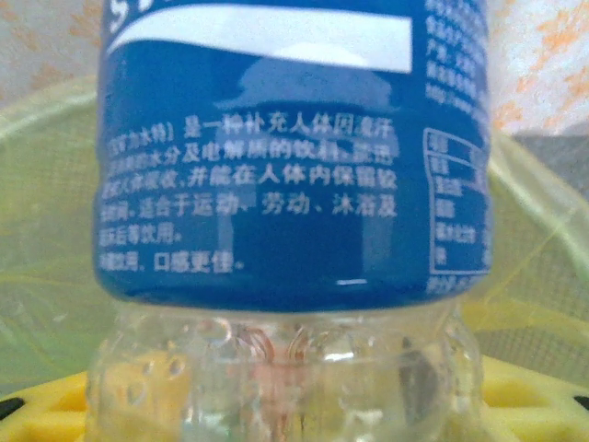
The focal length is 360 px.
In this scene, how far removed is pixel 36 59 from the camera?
0.34 m

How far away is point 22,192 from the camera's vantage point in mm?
148

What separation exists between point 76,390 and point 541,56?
1.516 feet

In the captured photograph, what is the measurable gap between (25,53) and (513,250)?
425 millimetres

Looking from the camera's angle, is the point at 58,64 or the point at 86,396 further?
the point at 58,64

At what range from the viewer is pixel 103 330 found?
0.25 metres

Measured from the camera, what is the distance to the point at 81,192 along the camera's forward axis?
0.17 metres

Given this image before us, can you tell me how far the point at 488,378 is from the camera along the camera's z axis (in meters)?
0.07

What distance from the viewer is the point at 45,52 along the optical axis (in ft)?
1.10

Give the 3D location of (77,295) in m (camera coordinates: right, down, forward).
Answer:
(-0.124, 0.043, 0.210)

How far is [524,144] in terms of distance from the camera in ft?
1.55

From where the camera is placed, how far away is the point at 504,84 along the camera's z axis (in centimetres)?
39.5

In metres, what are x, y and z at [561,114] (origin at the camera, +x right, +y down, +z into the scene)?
(0.336, -0.132, 0.443)

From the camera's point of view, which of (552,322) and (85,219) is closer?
(552,322)

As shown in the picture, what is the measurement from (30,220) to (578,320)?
211mm

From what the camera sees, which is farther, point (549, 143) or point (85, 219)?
point (549, 143)

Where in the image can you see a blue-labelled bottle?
[294, 156]

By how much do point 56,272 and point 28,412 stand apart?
14.8cm
